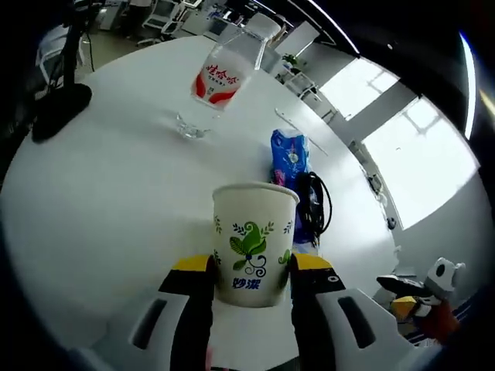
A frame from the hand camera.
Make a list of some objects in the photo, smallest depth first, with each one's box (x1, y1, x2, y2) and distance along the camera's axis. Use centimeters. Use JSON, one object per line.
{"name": "clear plastic bottle", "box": [192, 13, 281, 110], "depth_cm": 12.7}
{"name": "black coiled cable", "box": [295, 172, 333, 247], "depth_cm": 23.4}
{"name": "blue tissue pack", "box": [271, 129, 311, 190], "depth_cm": 29.2}
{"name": "green potted plant", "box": [282, 54, 298, 70], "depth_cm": 272.8}
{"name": "white office chair", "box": [284, 72, 316, 97], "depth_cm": 277.0}

